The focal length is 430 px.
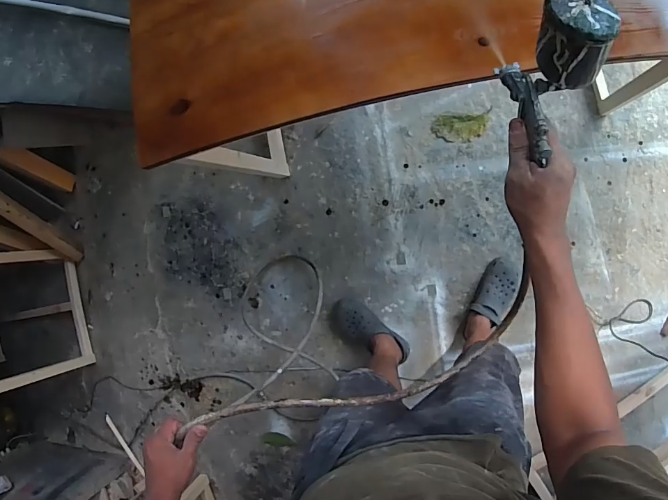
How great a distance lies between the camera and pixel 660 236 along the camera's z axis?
1.16 m

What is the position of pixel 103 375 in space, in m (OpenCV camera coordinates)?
(-1.080, 0.583, 1.730)

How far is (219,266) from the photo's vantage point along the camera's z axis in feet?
4.92

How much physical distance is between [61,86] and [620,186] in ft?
6.12

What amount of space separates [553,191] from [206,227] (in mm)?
1301

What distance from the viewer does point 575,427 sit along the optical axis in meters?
0.37

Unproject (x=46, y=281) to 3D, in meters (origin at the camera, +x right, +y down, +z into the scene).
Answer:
(-1.477, 0.168, 1.829)

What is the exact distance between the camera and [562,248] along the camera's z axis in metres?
0.42

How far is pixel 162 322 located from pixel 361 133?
102.5cm

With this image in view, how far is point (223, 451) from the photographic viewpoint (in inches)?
61.85

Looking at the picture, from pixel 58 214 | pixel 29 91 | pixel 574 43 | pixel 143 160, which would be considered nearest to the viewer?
pixel 574 43

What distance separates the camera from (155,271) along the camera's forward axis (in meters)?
1.56

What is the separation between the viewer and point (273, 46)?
2.167 feet

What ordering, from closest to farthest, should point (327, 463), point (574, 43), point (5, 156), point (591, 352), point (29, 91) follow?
point (574, 43)
point (591, 352)
point (327, 463)
point (29, 91)
point (5, 156)

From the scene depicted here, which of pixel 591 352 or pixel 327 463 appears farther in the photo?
pixel 327 463

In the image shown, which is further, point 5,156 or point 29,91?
point 5,156

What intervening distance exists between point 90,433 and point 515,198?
2.41 metres

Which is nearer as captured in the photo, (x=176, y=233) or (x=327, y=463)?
(x=327, y=463)

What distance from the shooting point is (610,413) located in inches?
14.32

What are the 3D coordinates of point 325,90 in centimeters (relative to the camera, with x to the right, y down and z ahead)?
(-1.6, -25.2, 64.3)

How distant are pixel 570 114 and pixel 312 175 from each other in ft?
2.89

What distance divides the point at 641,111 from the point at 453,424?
1236 mm

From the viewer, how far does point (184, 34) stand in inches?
27.32
